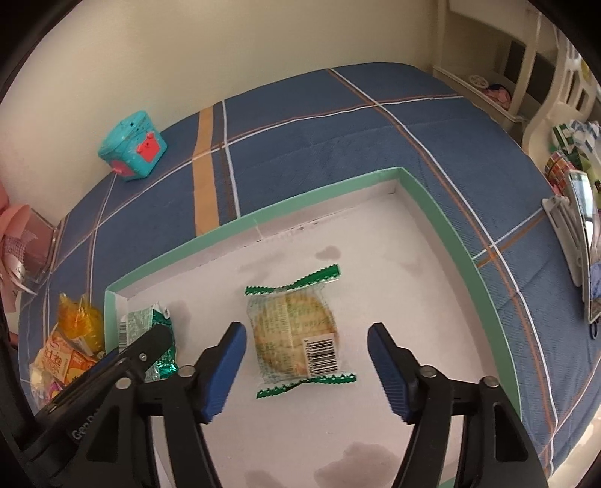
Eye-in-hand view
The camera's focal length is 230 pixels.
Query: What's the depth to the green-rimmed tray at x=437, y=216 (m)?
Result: 0.140 meters
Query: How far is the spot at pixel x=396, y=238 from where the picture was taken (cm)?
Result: 16.4 centimeters
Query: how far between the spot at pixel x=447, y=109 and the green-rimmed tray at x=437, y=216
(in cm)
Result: 22.9 centimeters
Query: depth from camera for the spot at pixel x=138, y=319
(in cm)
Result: 14.3 centimeters
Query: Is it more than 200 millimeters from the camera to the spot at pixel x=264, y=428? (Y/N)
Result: N
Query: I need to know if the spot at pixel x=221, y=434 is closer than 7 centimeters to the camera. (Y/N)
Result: N
